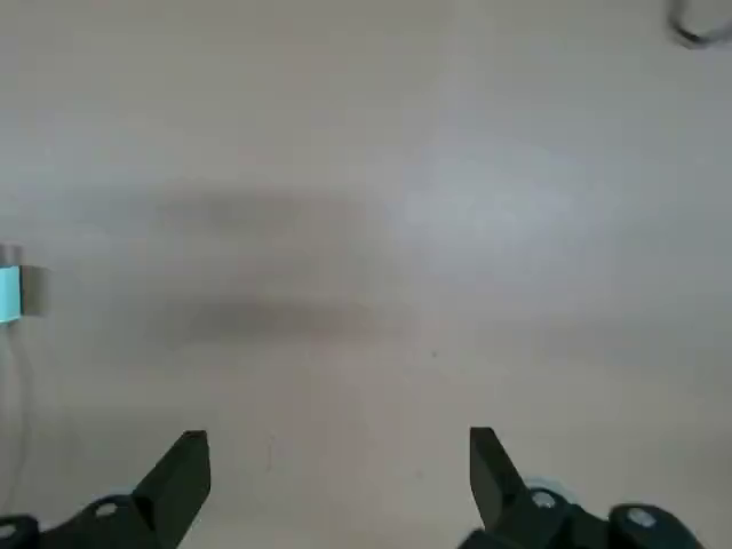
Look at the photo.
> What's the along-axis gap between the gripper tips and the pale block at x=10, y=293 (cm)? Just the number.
18.8
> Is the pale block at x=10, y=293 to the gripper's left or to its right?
left
